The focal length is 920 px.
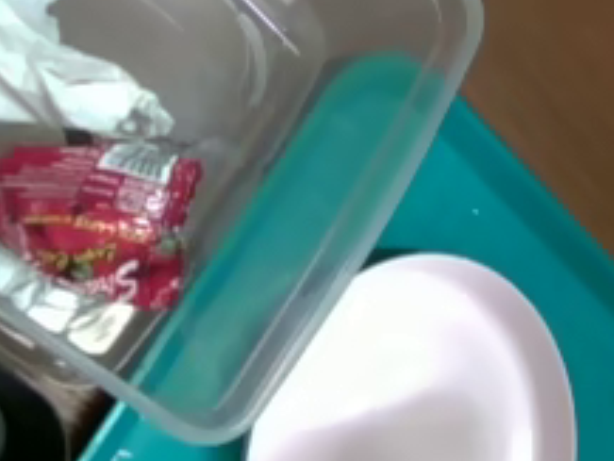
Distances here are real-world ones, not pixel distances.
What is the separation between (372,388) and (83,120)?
0.624ft

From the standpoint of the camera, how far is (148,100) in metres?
0.311

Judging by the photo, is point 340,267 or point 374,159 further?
point 374,159

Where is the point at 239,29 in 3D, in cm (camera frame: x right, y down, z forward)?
(-2.9, -8.4, 38.5)

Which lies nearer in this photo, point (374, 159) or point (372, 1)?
point (374, 159)

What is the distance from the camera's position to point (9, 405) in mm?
331

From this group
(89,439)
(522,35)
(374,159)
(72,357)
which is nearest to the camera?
(72,357)

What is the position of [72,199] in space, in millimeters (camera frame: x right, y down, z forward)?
(-77, -10, 301)

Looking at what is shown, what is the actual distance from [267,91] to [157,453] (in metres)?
0.155

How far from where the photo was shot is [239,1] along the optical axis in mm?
384

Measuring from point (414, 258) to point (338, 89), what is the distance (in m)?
0.085

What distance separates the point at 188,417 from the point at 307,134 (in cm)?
15.1

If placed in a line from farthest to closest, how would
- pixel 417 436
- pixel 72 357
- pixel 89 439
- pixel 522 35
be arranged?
pixel 522 35 > pixel 417 436 > pixel 89 439 > pixel 72 357

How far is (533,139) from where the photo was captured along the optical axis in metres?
0.483

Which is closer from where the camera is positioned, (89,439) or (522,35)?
(89,439)

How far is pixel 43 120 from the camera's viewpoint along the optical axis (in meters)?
0.291

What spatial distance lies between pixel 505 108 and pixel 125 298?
0.773ft

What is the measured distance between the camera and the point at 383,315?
16.32 inches

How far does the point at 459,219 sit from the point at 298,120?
4.21 inches

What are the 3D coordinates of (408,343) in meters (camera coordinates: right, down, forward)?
(0.046, 0.052, 0.424)

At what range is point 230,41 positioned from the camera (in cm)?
38.2

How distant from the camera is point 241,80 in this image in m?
0.384

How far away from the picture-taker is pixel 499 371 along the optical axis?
17.64 inches
